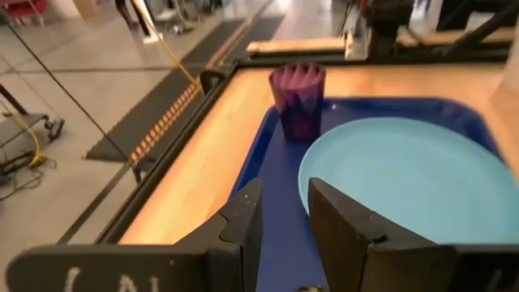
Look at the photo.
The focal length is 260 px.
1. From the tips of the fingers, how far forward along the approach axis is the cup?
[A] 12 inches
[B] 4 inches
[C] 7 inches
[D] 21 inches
[A] 12 inches
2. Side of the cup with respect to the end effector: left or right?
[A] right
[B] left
[A] right
